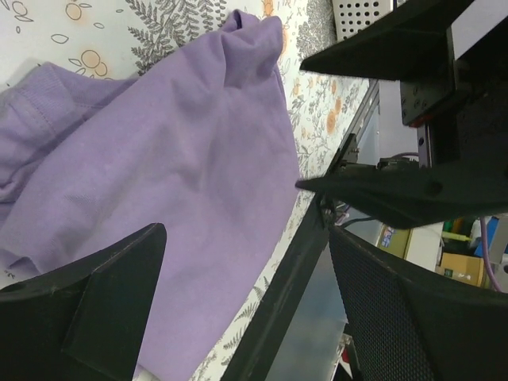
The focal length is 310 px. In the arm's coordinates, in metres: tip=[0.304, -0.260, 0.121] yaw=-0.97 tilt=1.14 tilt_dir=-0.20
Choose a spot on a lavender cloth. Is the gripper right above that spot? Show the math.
Lavender cloth: at (184, 147)
Where the gripper would land: (132, 207)
Gap right in the picture ≈ 0.042 m
Gap up in the picture ≈ 0.036 m
Picture right, in the arm's axes = (cos(yaw), sin(yaw)) = (cos(-0.97), sin(-0.97)) = (0.565, -0.825)
Picture up, in the arm's axes = (-sin(yaw), cos(yaw)) = (0.825, 0.565)
Move = gap right × picture right + gap up × picture up = 0.042 × (0.565, -0.825) + 0.036 × (0.825, 0.565) = (0.053, -0.014) m
Goal = tip + move = (0.304, -0.260) + (0.053, -0.014) = (0.357, -0.274) m
Distance to move = √(0.053² + (-0.014)²) = 0.055 m
Lined up (within 0.02 m)? 0.055 ≥ 0.02, so no
